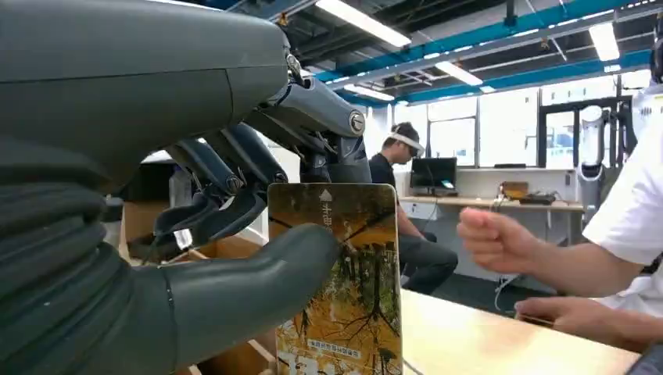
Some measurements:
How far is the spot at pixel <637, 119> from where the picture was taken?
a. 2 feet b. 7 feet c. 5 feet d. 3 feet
c
